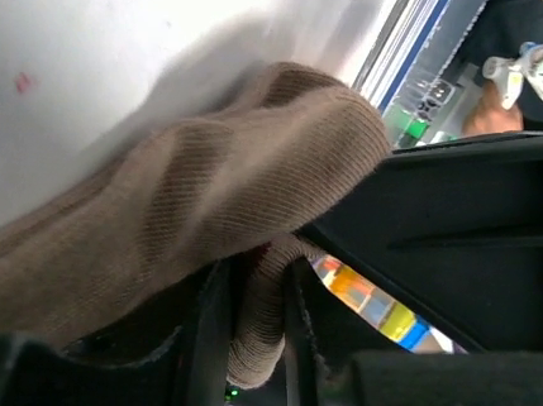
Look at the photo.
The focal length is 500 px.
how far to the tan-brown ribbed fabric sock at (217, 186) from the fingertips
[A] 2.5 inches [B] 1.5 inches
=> [A]
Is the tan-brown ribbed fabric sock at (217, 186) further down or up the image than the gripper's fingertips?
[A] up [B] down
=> [A]
